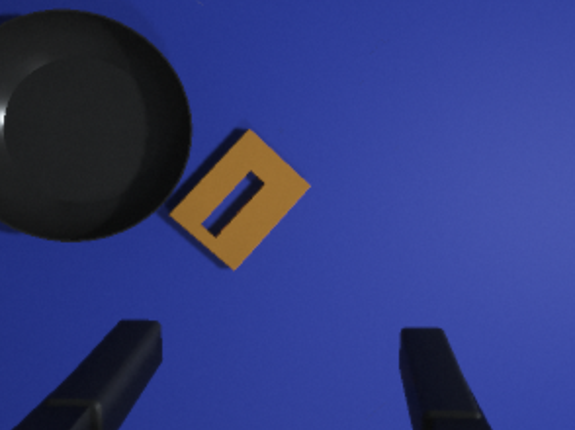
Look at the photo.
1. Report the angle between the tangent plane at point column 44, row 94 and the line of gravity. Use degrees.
90
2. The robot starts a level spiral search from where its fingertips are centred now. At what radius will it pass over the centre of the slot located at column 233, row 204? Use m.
0.015
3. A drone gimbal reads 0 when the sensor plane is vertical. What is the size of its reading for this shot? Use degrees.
79
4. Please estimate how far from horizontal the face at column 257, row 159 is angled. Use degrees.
0
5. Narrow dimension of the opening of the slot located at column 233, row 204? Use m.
0.011
